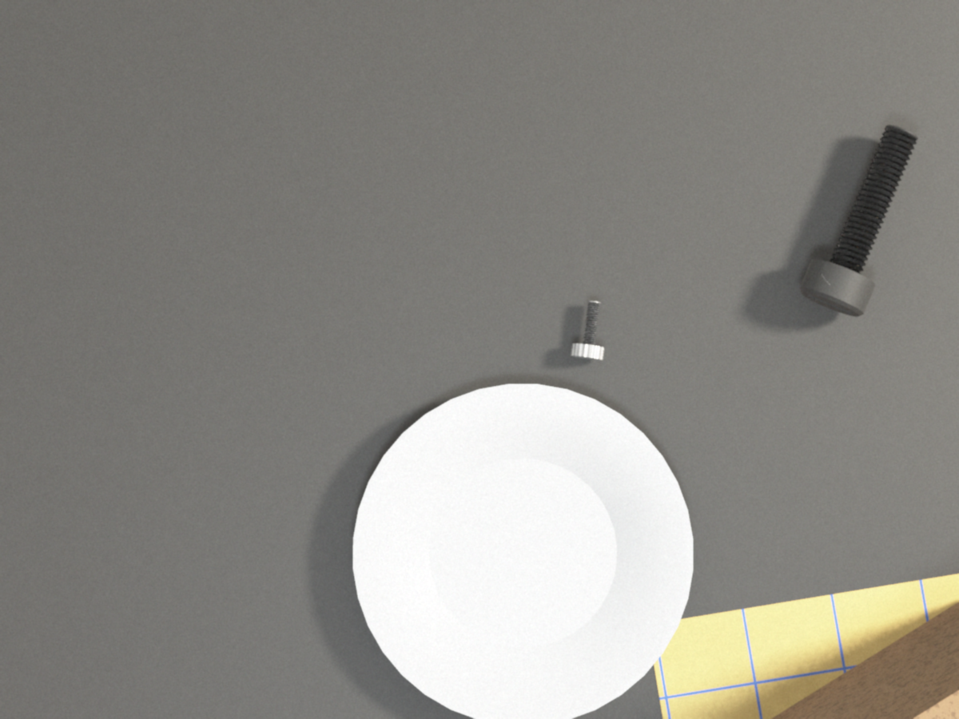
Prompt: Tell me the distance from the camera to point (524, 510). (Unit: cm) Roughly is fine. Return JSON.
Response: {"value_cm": 94}

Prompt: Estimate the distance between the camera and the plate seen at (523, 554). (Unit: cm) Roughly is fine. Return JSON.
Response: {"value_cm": 94}

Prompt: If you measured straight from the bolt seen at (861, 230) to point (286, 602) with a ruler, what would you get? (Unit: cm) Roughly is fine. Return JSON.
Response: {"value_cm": 30}

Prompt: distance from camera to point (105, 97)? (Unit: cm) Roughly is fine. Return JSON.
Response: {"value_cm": 96}

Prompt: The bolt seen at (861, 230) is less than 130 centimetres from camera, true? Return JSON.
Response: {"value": true}

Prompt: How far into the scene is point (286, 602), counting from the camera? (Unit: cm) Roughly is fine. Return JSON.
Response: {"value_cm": 95}

